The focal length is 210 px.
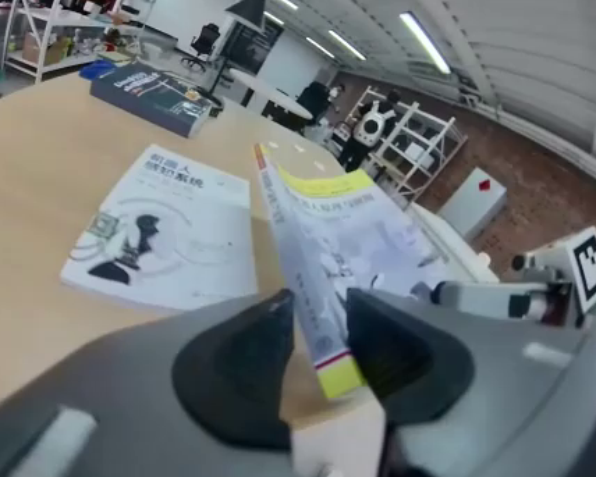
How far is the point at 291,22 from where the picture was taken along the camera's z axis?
389.3 centimetres

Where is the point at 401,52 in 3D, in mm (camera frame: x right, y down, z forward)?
(2134, -3742, 2929)

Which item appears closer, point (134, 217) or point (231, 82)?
point (134, 217)

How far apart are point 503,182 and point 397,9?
3171mm

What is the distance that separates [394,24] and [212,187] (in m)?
4.38

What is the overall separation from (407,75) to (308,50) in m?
2.89

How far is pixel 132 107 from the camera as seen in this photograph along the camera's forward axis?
0.32 m

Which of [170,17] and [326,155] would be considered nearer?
[326,155]

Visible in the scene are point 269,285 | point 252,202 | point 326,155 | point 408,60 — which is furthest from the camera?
point 408,60

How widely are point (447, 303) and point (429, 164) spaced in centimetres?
391.1

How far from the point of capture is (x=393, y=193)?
339.8 centimetres

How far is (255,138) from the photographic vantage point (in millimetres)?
593

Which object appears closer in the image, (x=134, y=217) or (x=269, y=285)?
(x=134, y=217)

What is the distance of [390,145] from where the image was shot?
11.357 ft

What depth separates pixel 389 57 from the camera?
136.89 inches

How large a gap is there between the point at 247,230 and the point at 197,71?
5.79 meters

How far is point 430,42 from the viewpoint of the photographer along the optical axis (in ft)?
5.41

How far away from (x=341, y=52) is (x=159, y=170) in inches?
259.58

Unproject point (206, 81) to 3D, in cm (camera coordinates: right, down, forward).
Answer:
(-211.0, -335.1, 363.7)

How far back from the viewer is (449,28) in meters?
1.36

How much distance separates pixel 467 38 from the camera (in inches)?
55.99

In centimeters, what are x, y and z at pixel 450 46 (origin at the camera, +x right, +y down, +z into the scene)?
(229.1, -274.8, 182.6)

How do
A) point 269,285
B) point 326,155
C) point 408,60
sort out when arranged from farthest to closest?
point 408,60
point 326,155
point 269,285
